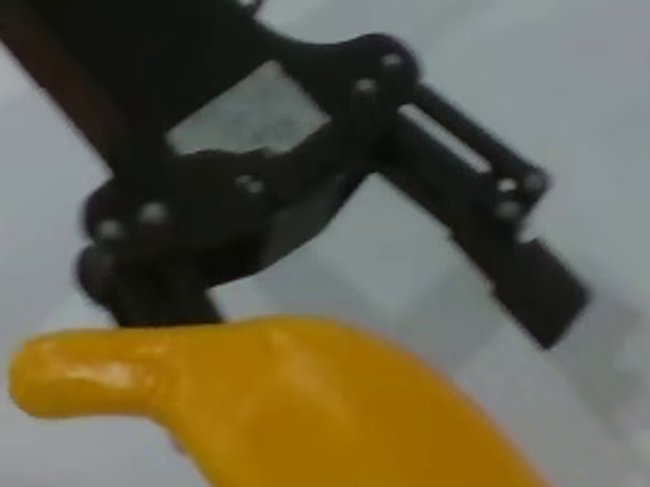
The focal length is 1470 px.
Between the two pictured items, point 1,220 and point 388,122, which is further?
point 1,220

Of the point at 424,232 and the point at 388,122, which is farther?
the point at 424,232

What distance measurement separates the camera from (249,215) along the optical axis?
1.021ft

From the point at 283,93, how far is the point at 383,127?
0.078ft

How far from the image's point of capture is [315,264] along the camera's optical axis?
45.0 centimetres

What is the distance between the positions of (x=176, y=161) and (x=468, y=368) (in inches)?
5.07

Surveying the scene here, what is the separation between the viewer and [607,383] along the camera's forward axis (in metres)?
0.398

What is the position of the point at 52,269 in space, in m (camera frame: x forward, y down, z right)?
(0.473, 0.009, -0.088)

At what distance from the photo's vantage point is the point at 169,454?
0.412m

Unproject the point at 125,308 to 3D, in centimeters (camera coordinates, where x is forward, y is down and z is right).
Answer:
(31.3, 1.4, -4.3)

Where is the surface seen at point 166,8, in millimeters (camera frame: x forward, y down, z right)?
(340, -55, -37)

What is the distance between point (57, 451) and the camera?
0.420 meters

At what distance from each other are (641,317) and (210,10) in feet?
0.495

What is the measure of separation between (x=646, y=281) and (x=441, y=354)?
6.0 centimetres

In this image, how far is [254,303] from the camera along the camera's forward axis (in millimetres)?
445

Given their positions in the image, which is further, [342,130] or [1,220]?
[1,220]

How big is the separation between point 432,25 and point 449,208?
0.193 meters

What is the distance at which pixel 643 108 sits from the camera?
0.465m

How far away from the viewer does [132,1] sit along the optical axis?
0.340 metres

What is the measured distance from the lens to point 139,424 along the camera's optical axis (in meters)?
0.420

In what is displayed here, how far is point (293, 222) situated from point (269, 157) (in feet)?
0.050
